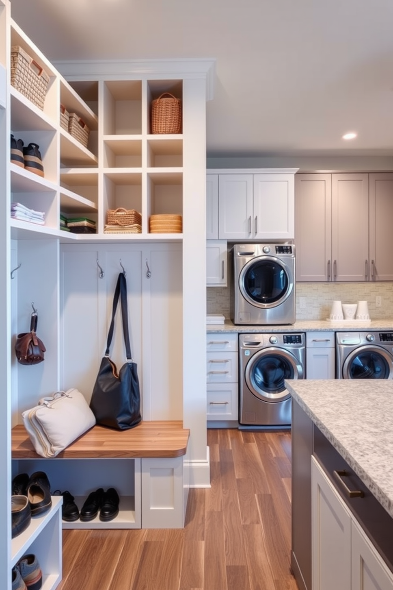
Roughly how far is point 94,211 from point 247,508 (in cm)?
207

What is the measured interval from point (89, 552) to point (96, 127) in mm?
2459

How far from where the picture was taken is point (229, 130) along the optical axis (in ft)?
10.4

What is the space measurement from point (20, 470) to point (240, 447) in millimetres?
1643

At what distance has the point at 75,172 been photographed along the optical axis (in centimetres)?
211

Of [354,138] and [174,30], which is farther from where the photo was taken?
[354,138]

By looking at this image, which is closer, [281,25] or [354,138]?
[281,25]

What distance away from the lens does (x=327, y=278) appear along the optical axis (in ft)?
12.0

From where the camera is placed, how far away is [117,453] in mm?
1891

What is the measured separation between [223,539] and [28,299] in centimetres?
165

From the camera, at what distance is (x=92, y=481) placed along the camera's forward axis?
2.19 m

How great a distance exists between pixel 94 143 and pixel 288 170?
1844 millimetres

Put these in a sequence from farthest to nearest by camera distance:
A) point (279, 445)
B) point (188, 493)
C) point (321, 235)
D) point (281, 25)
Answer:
point (321, 235) → point (279, 445) → point (188, 493) → point (281, 25)

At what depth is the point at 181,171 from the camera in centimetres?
216

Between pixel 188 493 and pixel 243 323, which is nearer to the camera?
pixel 188 493

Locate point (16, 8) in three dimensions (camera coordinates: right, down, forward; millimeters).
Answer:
(-867, -1376, 1726)

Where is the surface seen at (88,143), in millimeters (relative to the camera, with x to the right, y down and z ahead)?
(-722, -1011, 2398)

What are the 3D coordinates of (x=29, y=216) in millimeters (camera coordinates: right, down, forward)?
(-749, -350, 1614)

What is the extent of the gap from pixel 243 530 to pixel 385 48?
9.07 ft

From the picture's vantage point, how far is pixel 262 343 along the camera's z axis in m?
3.25

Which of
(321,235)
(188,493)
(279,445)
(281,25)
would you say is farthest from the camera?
(321,235)

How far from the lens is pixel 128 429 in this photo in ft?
7.11

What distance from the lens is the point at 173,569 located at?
5.48 feet
